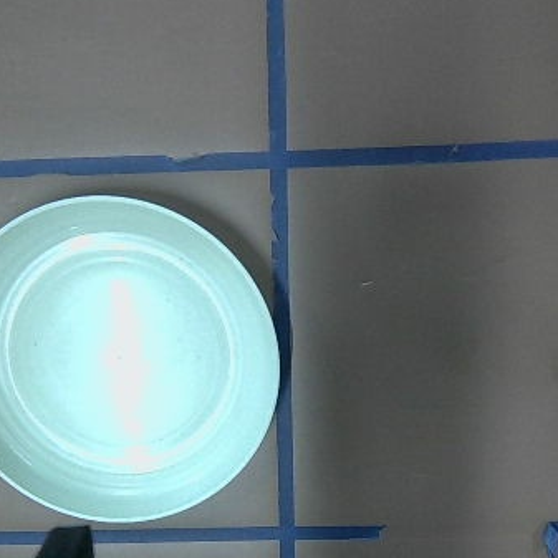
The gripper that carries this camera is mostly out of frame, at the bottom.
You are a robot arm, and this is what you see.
How far forward is the plate @ (x=111, y=351), measured from the fingertips along where the gripper points? Tell me briefly. Answer: Roughly 31.2 centimeters.
Does the plate @ (x=111, y=351) sit on the left-hand side of the gripper in this picture? Write 1 for yes and 0 for no. Answer: 1
